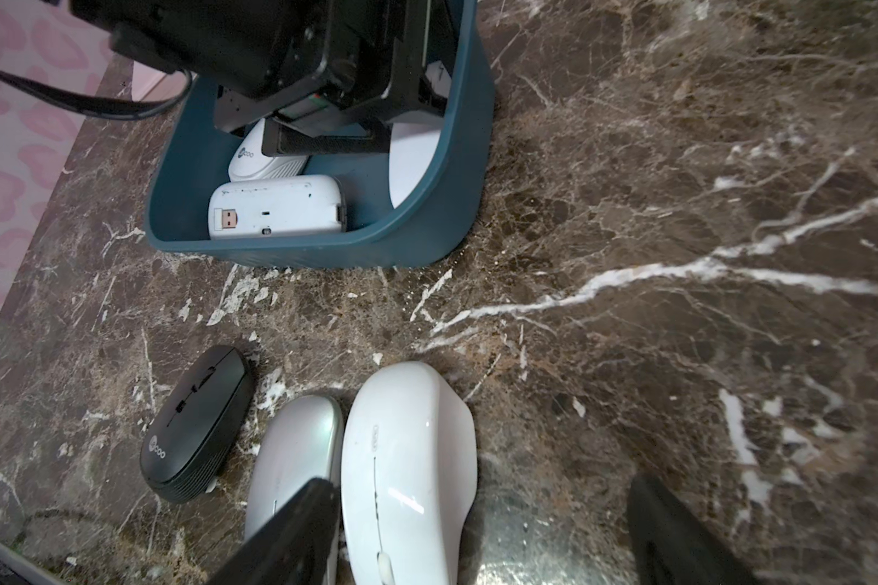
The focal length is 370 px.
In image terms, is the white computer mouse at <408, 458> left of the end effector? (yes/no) yes
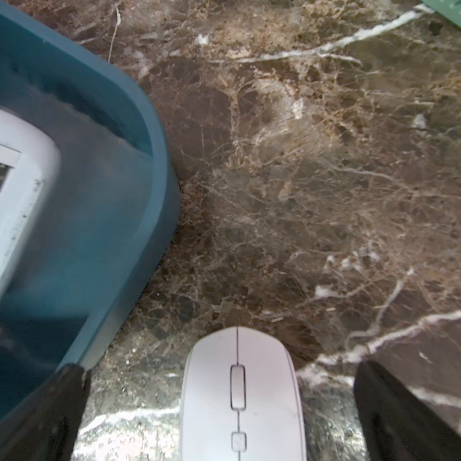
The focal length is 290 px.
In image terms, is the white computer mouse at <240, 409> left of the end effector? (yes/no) no
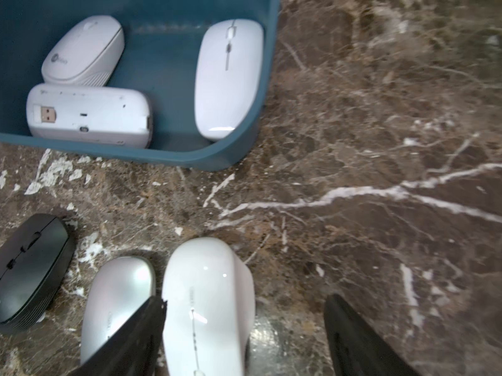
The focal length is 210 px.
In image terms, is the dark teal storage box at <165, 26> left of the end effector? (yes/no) yes
